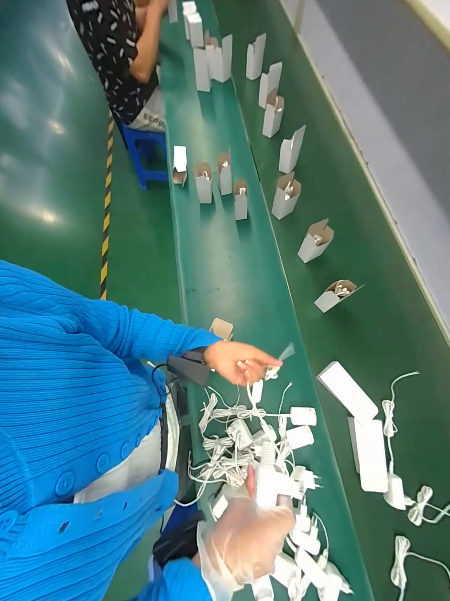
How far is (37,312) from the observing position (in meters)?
0.20

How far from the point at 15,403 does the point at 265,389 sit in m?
0.53

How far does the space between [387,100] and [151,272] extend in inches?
88.78

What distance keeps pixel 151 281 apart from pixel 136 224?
650mm

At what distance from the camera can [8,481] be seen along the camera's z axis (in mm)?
150

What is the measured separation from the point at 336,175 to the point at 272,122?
1.206ft

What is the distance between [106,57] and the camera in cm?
108.3

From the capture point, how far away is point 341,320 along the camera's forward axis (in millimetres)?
752

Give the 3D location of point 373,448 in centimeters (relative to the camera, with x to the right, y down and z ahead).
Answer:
(35.1, 35.0, 52.4)

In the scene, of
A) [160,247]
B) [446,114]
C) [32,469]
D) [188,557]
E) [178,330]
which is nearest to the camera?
[32,469]

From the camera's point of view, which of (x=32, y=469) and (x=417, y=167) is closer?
(x=32, y=469)

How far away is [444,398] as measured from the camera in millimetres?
600

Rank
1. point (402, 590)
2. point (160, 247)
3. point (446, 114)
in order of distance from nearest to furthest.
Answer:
point (402, 590) < point (446, 114) < point (160, 247)

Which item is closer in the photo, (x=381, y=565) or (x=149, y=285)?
(x=381, y=565)

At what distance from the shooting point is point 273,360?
0.40 metres

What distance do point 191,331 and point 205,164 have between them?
613 millimetres

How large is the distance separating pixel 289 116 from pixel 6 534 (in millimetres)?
1226

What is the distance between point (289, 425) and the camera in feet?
1.85

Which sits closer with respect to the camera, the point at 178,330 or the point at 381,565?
the point at 178,330

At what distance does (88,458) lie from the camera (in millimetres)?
202

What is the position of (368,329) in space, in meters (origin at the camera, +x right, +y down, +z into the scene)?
(0.464, 0.095, 0.716)

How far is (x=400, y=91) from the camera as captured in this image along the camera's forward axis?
70.6 centimetres

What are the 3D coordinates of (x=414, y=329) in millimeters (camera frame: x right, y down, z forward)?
(560, 86, 654)
